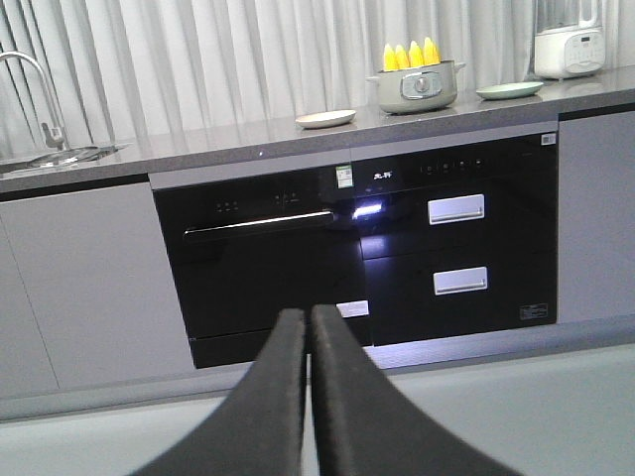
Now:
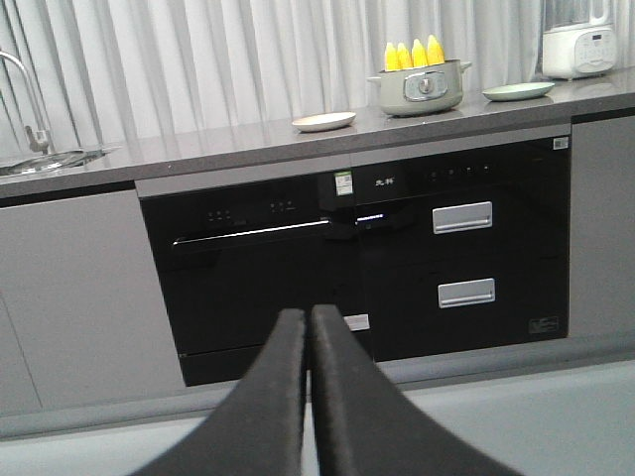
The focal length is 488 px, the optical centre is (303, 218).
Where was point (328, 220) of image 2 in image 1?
[330, 211]
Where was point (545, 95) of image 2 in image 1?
[535, 94]
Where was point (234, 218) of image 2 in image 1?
[241, 209]
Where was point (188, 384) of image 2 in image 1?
[197, 366]
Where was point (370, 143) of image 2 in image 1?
[369, 139]
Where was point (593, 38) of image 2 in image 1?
[582, 40]
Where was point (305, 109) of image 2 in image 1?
[307, 107]
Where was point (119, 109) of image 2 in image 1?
[130, 108]
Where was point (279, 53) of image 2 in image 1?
[283, 54]
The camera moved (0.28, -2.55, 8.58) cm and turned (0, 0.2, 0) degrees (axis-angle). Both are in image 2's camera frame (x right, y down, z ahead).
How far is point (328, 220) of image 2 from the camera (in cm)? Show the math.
Match in image 1: (330, 211)
Lens distortion: small
With the camera's turn undone = (330, 211) rotated by (0, -0.2, 0) degrees = (328, 211)
Disparity in y = 211 - 220 = -9 px, too small to triangulate
Estimated depth ≈ 136.7 cm
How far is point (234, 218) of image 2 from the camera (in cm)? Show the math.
Match in image 1: (241, 209)
Lens distortion: small
With the camera's turn undone = (241, 209) rotated by (0, -0.2, 0) degrees = (239, 209)
Disparity in y = 209 - 218 = -9 px, too small to triangulate
Estimated depth ≈ 136.4 cm
